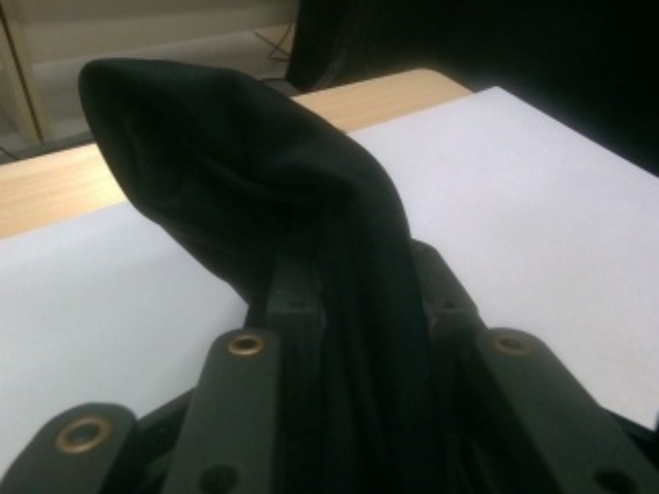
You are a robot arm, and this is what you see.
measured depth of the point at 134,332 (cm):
22.8
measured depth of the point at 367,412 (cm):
7.7
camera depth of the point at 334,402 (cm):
8.0
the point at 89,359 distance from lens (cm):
21.3
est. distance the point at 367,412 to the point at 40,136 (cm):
150.6
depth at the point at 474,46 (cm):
100.0
